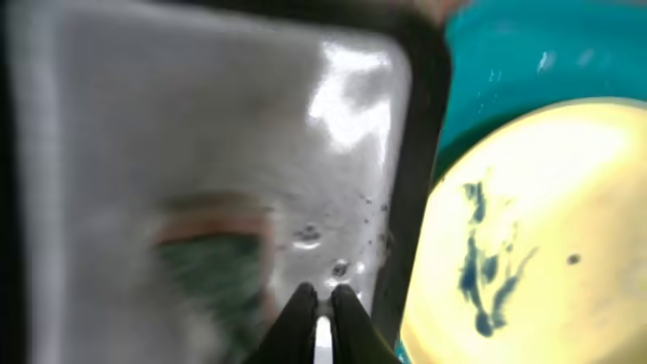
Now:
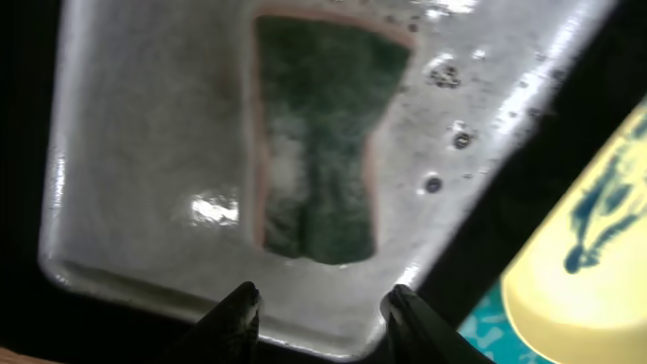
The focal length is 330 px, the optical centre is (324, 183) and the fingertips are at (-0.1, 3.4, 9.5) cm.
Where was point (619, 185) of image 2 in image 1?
[486, 258]
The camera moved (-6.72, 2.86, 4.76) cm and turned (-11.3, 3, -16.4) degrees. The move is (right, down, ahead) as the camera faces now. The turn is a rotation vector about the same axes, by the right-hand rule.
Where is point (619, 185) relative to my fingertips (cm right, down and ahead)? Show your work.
Same point in image 1: (486, 258)
Lens distortion: small
Corrected for the turn = (486, 258) rotated by (11.3, -3, 16.4) degrees = (443, 229)
Disparity in x = 443 − 619 = -176 px
Pixels from centre = 443 − 324 = 119 px
Depth = (focal length × move right − pixels from centre × move ahead) / disparity = (330 × (-6.72) − 119 × 4.76) / (-176) = (-2217.6 − 566.44) / (-176) = -2784.04 / (-176) = 15.8 cm
Right of the camera ≈ 14.3 cm
Down from the camera ≈ 0.1 cm
From the fingertips = (right, down, depth) − fingertips = (14.3, 0.1, 15.8) − (-0.1, 3.4, 9.5) = (14.4, -3.3, 6.3) cm
Between the fingers? no
